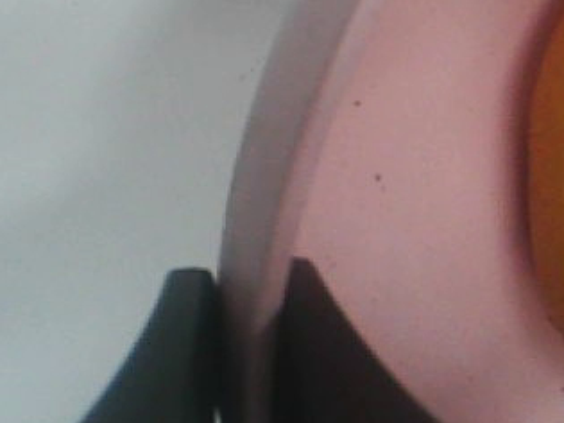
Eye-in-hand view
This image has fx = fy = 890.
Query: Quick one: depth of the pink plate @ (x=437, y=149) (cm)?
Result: about 13.8 centimetres
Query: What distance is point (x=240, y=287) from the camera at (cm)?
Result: about 10.6 centimetres
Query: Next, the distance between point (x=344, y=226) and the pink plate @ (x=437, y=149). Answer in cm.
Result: about 2.0 centimetres
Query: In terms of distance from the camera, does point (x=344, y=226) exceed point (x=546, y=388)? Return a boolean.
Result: false
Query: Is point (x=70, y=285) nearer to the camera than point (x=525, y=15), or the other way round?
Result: point (x=525, y=15)
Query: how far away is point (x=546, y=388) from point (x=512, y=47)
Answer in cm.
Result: about 5.8 centimetres
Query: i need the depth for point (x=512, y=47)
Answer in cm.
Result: about 13.9 centimetres
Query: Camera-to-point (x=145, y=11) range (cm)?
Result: about 23.1 centimetres
